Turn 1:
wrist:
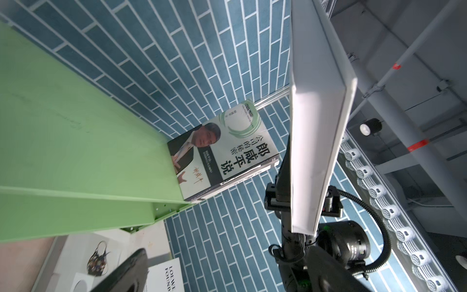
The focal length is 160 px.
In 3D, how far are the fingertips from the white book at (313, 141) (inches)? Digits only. 3.1
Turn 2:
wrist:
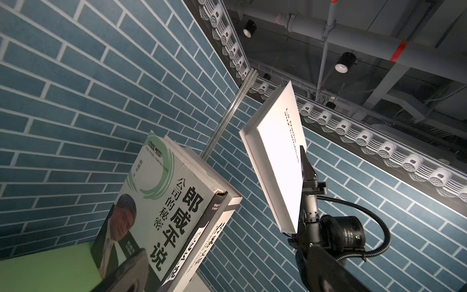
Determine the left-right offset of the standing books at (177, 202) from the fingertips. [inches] left 3.0
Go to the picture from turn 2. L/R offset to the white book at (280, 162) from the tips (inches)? right 3.3
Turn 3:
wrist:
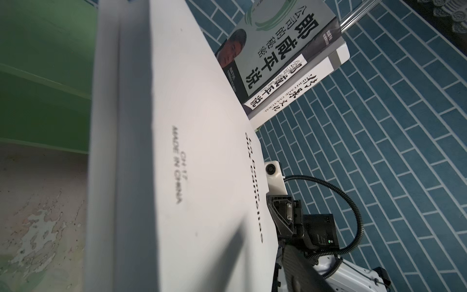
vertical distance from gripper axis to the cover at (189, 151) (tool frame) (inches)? up 2.5
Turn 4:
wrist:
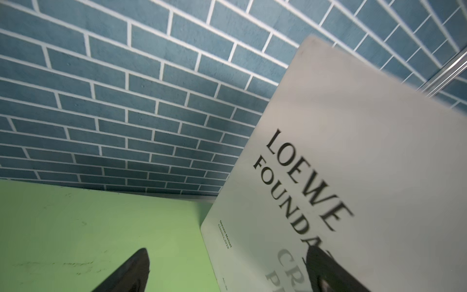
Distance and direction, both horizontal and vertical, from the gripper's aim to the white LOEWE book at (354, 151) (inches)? right 3.5, then up 1.7
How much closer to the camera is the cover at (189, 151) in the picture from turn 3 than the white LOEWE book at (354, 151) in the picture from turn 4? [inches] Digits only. 2.1
